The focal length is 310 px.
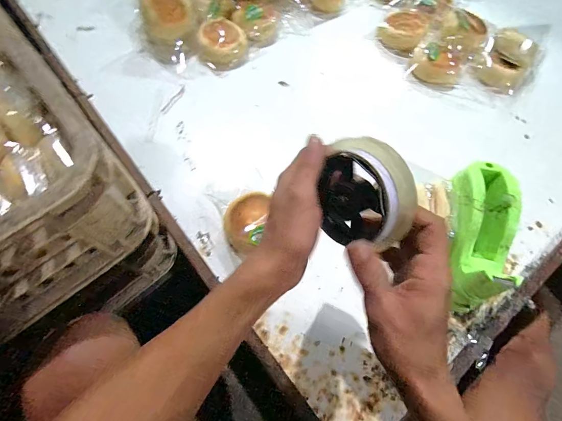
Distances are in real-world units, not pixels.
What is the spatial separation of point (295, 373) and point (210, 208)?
27.1 cm

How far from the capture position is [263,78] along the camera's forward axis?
0.60 metres

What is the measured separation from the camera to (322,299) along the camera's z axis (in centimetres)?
45.8

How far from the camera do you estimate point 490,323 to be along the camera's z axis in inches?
17.83

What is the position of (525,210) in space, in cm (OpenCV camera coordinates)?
(42.5, 0.0, 54.0)

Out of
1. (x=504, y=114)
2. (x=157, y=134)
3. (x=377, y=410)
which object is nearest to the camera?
(x=377, y=410)

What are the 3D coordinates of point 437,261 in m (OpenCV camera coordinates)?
(0.113, 0.037, 0.225)

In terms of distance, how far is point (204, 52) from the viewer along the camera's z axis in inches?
23.16

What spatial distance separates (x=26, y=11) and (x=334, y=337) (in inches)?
33.42

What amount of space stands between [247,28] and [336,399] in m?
0.65

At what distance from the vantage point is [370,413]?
1.343ft

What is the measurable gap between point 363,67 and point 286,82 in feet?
0.55

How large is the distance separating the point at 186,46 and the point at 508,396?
0.80m

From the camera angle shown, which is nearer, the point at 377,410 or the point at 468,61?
the point at 377,410

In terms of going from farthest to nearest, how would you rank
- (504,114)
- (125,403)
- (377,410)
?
(504,114) > (377,410) > (125,403)

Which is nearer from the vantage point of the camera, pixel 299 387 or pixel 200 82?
pixel 299 387

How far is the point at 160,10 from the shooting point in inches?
21.66

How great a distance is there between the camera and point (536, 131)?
1.970ft

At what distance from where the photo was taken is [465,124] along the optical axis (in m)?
0.61

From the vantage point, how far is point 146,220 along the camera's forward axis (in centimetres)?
35.5

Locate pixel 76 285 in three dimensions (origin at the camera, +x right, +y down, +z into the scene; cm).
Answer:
(-21.3, 7.8, 32.4)

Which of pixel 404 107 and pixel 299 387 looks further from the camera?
pixel 404 107

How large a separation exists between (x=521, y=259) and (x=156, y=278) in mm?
574
